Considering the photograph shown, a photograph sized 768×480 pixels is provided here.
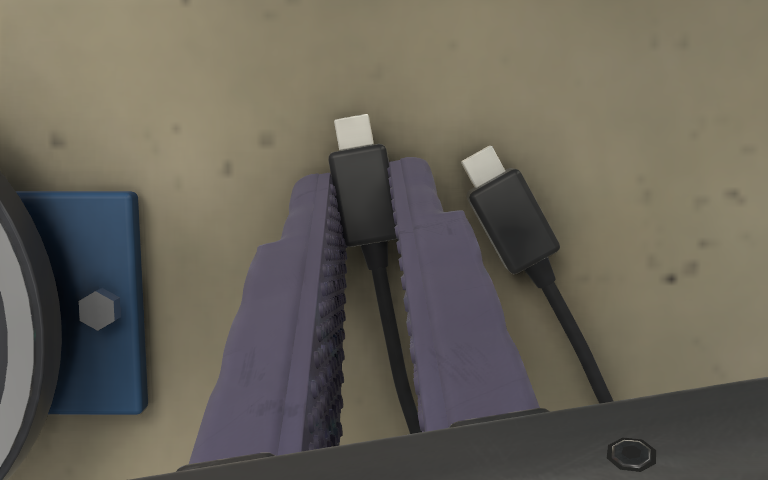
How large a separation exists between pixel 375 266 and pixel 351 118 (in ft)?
0.143

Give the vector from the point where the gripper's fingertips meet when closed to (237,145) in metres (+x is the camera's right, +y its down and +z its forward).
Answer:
(-0.040, -0.018, 0.008)

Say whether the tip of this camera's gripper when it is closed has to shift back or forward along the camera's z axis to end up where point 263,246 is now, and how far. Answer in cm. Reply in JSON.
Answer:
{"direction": "back", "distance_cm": 4.7}

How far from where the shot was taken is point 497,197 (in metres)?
0.204

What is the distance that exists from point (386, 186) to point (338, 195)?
0.046 ft

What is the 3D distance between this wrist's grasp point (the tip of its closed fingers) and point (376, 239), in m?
0.012

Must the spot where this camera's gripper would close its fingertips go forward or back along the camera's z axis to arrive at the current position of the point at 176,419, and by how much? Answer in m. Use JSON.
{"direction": "forward", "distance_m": 0.020}

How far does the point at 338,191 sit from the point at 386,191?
1.4cm

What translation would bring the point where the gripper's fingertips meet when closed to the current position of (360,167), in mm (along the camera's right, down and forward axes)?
(-2, -10, -8)

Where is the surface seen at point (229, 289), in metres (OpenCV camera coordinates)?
(-0.049, 0.016, 0.222)

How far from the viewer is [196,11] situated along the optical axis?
21.0cm

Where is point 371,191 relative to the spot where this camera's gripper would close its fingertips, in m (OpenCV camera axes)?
(0.001, -0.003, -0.007)

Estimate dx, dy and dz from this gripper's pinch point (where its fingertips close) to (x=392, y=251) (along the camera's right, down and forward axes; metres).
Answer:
(0.008, 0.014, 0.011)

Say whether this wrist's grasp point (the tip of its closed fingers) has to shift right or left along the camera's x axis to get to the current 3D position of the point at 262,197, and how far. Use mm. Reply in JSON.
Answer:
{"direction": "left", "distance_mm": 33}

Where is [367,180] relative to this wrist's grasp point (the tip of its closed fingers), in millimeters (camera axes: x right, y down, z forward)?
(0, -6, -7)

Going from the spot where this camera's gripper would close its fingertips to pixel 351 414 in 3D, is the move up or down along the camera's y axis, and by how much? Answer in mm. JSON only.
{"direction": "down", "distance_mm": 67}

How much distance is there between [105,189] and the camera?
0.715 ft

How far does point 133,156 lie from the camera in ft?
0.710

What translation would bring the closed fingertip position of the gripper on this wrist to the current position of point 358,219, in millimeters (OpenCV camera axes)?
(-2, 5, -6)

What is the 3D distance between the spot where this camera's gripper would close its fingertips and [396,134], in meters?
0.024
